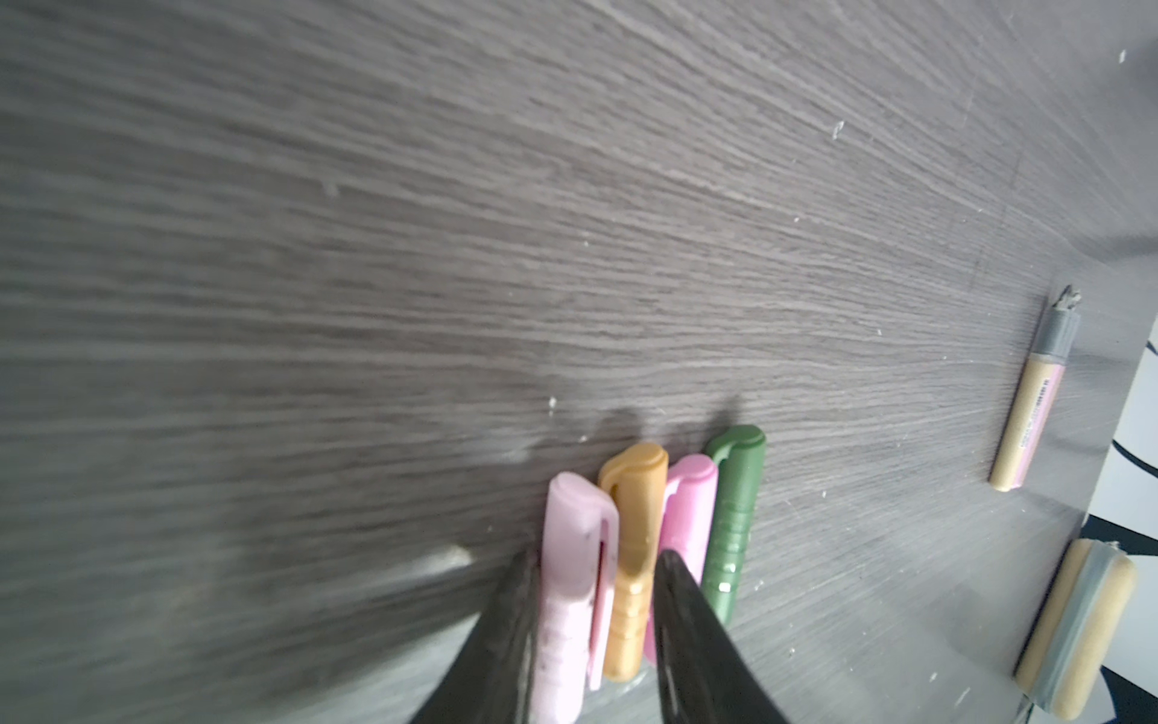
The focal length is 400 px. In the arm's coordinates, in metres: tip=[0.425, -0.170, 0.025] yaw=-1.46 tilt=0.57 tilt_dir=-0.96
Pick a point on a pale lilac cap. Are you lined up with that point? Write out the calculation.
Pale lilac cap: at (573, 533)
Where the gripper would land: (590, 579)
Offset right in the image ≈ -0.006 m
Offset up in the image ≈ 0.014 m
Image right, in the arm's axes = (cos(yaw), sin(yaw)) = (cos(-1.46), sin(-1.46)) = (0.111, -0.994)
Image up, in the arm's axes = (-sin(yaw), cos(yaw)) = (0.994, 0.111)
Move = offset right · image right + offset up · image up = -0.006 · (0.111, -0.994) + 0.014 · (0.994, 0.111) = (0.013, 0.008) m
Goal = tip + move = (0.425, -0.170) + (0.013, 0.008) = (0.438, -0.162) m
Length of the move = √(0.013² + 0.008²) = 0.015 m
Lined up (within 0.02 m)? 0.015 < 0.02, so yes
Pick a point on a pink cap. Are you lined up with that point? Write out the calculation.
Pink cap: at (689, 520)
Where the gripper would land: (590, 579)
Offset right in the image ≈ 0.030 m
Offset up in the image ≈ 0.005 m
Image right, in the arm's axes = (cos(yaw), sin(yaw)) = (cos(-1.46), sin(-1.46)) = (0.111, -0.994)
Image up, in the arm's axes = (-sin(yaw), cos(yaw)) = (0.994, 0.111)
Move = offset right · image right + offset up · image up = 0.030 · (0.111, -0.994) + 0.005 · (0.994, 0.111) = (0.008, -0.029) m
Goal = tip + move = (0.425, -0.170) + (0.008, -0.029) = (0.433, -0.199) m
Length of the move = √(0.008² + (-0.029)²) = 0.030 m
Lined up (within 0.02 m)? 0.030 ≥ 0.02, so no
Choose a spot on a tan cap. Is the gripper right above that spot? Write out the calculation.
Tan cap: at (632, 489)
Where the gripper would land: (590, 579)
Offset right in the image ≈ 0.011 m
Offset up in the image ≈ 0.019 m
Image right, in the arm's axes = (cos(yaw), sin(yaw)) = (cos(-1.46), sin(-1.46)) = (0.111, -0.994)
Image up, in the arm's axes = (-sin(yaw), cos(yaw)) = (0.994, 0.111)
Move = offset right · image right + offset up · image up = 0.011 · (0.111, -0.994) + 0.019 · (0.994, 0.111) = (0.020, -0.009) m
Goal = tip + move = (0.425, -0.170) + (0.020, -0.009) = (0.445, -0.179) m
Length of the move = √(0.020² + (-0.009)²) = 0.022 m
Lined up (within 0.02 m)? 0.022 ≥ 0.02, so no
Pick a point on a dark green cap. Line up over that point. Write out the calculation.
Dark green cap: at (736, 501)
Where the gripper would land: (590, 579)
Offset right in the image ≈ 0.047 m
Offset up in the image ≈ 0.005 m
Image right, in the arm's axes = (cos(yaw), sin(yaw)) = (cos(-1.46), sin(-1.46)) = (0.111, -0.994)
Image up, in the arm's axes = (-sin(yaw), cos(yaw)) = (0.994, 0.111)
Move = offset right · image right + offset up · image up = 0.047 · (0.111, -0.994) + 0.005 · (0.994, 0.111) = (0.010, -0.046) m
Goal = tip + move = (0.425, -0.170) + (0.010, -0.046) = (0.435, -0.216) m
Length of the move = √(0.010² + (-0.046)²) = 0.047 m
Lined up before the move (within 0.02 m)? 0.047 ≥ 0.02, so no
